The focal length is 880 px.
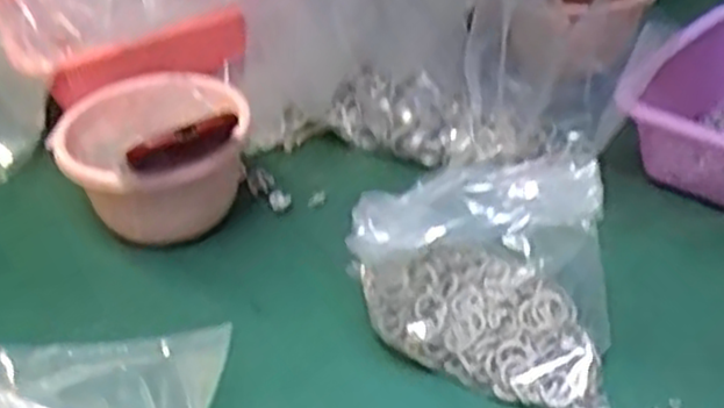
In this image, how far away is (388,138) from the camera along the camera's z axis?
75.6cm

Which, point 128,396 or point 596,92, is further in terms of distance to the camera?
point 596,92

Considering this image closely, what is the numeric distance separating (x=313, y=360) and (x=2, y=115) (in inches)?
15.10

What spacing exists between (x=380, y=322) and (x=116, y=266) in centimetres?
22.0

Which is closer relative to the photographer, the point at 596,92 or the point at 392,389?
the point at 392,389

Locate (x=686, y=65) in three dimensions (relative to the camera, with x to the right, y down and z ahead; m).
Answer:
(0.267, -0.114, 0.742)

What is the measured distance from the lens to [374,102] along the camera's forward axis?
779 mm

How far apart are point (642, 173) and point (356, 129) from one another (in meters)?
0.24

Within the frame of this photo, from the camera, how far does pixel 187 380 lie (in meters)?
0.50

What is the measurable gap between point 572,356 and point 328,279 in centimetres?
18.2

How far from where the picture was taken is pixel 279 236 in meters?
0.69

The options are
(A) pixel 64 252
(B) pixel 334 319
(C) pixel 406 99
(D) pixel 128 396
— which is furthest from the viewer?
(C) pixel 406 99

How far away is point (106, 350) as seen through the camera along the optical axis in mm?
563

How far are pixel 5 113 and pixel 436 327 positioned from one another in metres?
0.44

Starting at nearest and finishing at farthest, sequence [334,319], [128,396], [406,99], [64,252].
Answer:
[128,396], [334,319], [64,252], [406,99]

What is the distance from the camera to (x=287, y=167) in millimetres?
755

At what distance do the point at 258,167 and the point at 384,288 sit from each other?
21.3cm

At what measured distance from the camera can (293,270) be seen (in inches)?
25.74

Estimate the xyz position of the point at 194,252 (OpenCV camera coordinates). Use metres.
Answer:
(-0.130, 0.038, 0.685)

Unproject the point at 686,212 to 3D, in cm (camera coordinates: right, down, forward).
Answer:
(24.9, 0.6, 69.3)

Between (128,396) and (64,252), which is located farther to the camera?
(64,252)

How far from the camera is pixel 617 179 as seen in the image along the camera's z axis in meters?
0.71

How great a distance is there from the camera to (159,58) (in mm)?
774
